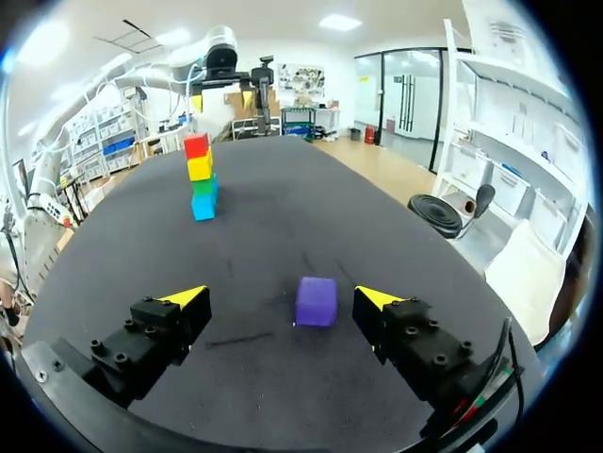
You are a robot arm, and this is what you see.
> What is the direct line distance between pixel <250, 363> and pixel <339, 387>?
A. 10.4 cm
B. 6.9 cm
B.
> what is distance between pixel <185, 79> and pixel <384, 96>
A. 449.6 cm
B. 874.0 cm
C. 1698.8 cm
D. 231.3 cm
A.
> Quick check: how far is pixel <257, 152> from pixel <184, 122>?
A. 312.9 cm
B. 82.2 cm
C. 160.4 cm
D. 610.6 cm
A.
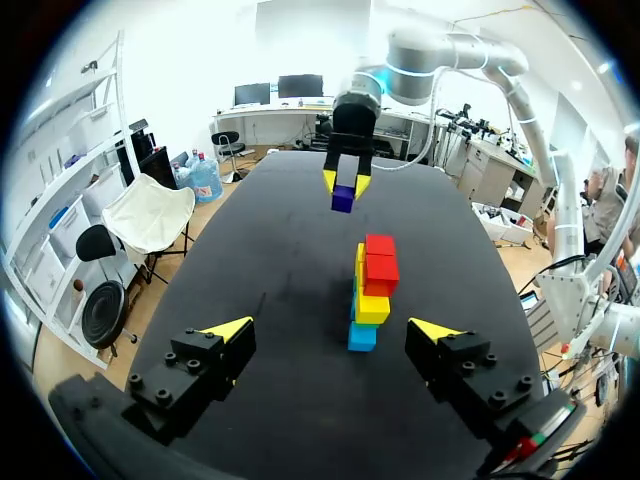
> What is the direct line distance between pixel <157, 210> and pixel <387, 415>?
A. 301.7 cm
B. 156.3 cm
B.
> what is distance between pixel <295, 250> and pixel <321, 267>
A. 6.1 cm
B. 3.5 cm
A.
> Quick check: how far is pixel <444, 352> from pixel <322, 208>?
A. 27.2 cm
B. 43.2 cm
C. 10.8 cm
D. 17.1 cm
B.
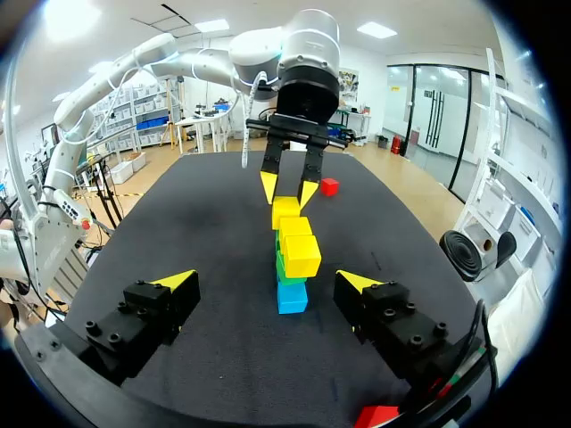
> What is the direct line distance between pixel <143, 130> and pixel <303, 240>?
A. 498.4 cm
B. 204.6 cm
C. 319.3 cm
A.
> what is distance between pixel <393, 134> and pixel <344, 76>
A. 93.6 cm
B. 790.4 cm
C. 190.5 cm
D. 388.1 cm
C.
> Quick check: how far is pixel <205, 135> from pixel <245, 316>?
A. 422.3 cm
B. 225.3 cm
A.
